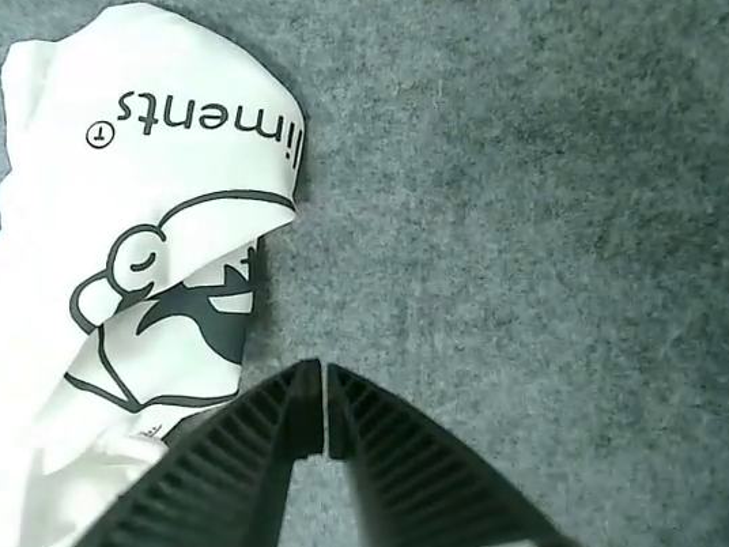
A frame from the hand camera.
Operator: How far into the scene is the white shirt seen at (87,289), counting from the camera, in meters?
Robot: 0.223 m
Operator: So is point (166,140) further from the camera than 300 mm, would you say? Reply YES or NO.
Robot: NO
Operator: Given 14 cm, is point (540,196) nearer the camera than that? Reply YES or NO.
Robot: NO
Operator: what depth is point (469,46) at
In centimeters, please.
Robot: 26.0 cm
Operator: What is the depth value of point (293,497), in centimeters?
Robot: 28.0 cm
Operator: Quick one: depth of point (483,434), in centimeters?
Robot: 26.7 cm
